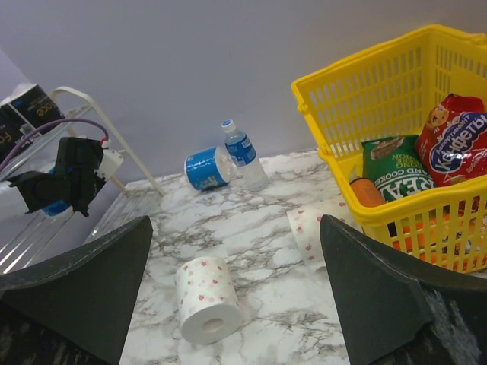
From this photo, how wide is the white red-dotted paper towel roll at pixel column 210, row 315? Tell me briefly.
Just about 4.0 inches.
From end to end, how long is the white red-dotted paper towel roll at pixel column 210, row 315? Tell me briefly.
Around 5.8 inches, longest side.
what depth is the white red-dotted paper towel roll at pixel column 210, row 315 at
Tell me briefly.
Somewhere near 19.7 inches.
Tell me the distance from the viewpoint to the green packet. Tell me briefly.
The camera is 23.0 inches from the green packet.
Can you estimate how far the green packet at pixel column 393, row 166 is from the white red-dotted paper towel roll at pixel column 210, row 315? Tell me briefly.
Best guess: 17.3 inches.
